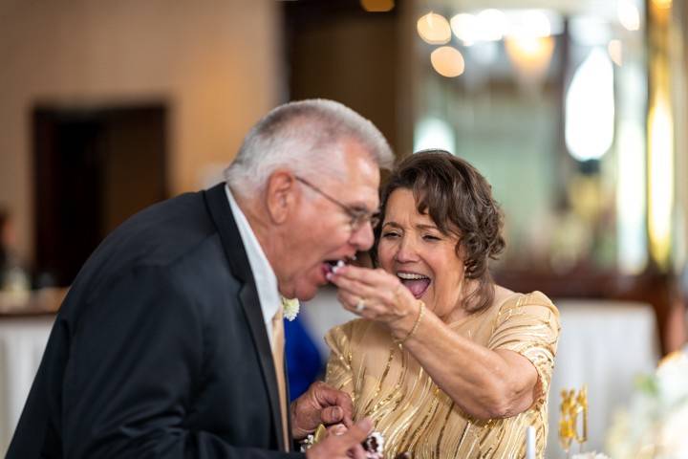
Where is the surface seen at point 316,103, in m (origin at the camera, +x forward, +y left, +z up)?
(3.22, 0.05, 0.22)

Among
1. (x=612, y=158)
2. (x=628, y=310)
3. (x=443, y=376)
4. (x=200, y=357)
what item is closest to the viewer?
(x=200, y=357)

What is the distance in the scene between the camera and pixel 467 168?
14.0 ft

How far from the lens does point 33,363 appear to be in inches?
365

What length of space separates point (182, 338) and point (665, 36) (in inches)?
539

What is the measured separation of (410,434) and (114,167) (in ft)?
57.2

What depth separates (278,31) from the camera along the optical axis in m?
18.7

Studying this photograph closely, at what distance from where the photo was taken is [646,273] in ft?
52.8

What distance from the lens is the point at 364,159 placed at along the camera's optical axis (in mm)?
3192

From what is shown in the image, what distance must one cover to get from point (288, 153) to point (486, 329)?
48.1 inches

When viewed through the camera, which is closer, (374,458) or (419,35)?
(374,458)

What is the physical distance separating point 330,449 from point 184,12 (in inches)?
663

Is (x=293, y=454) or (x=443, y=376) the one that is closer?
(x=293, y=454)

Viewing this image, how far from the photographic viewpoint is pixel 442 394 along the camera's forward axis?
4.12 m

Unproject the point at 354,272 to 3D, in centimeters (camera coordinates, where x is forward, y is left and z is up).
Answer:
(318, -2, -7)

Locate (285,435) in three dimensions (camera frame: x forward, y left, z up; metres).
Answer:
(3.21, 0.10, -0.35)

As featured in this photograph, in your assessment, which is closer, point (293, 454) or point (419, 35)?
point (293, 454)

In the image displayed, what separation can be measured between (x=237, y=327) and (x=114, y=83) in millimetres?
17214

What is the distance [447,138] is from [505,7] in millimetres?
1283

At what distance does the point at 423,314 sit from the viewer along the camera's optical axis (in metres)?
3.41

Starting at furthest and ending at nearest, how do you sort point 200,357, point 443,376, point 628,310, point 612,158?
point 612,158, point 628,310, point 443,376, point 200,357

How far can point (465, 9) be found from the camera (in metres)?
16.5

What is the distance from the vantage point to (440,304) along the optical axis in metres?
4.33
